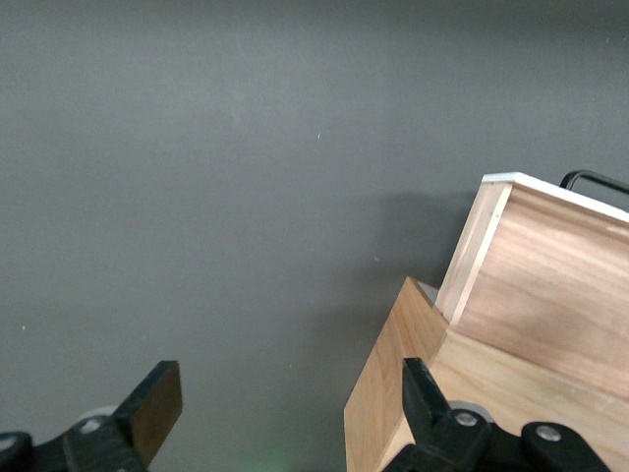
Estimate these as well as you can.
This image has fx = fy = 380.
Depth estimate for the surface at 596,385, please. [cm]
48.5 centimetres
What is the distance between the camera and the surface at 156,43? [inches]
21.3 inches
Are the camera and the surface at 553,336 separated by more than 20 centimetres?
yes
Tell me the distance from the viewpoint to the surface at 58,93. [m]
0.560 metres
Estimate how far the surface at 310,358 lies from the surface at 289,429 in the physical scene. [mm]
141 millimetres
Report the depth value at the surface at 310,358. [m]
0.630 metres
